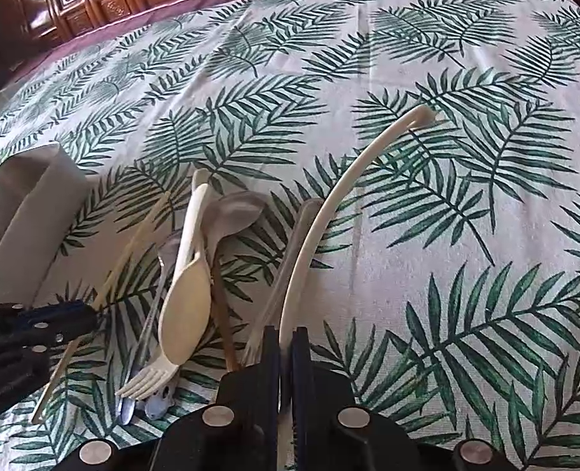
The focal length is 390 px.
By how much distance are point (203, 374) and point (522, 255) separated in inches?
7.52

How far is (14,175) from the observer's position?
352mm

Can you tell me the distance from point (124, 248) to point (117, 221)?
0.034m

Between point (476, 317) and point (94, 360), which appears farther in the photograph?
point (94, 360)

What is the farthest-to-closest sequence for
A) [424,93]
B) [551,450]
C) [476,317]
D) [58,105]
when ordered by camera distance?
1. [58,105]
2. [424,93]
3. [476,317]
4. [551,450]

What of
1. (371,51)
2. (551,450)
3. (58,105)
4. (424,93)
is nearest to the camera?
(551,450)

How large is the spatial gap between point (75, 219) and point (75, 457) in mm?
308

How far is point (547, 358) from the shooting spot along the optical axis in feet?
0.512

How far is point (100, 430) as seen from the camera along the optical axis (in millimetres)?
192

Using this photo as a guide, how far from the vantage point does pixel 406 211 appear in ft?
0.766

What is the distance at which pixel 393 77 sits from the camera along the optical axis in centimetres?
32.6

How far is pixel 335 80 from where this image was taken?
1.127 ft

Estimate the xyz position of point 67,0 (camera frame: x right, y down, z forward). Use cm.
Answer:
(-96.0, -102.9, 127.2)

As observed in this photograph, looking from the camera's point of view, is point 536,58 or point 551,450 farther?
point 536,58

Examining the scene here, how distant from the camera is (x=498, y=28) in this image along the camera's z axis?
13.76 inches

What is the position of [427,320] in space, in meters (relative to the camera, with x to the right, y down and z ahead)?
(0.071, 0.043, 0.189)

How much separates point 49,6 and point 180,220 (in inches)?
69.64

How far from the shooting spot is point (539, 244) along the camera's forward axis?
0.639 ft

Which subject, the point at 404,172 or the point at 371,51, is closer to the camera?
the point at 404,172

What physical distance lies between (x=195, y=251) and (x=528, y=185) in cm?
21.8

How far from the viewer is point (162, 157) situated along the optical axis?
1.108 ft

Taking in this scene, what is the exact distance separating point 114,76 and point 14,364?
51.2 cm

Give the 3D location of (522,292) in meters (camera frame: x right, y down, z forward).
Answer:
(0.125, 0.030, 0.182)
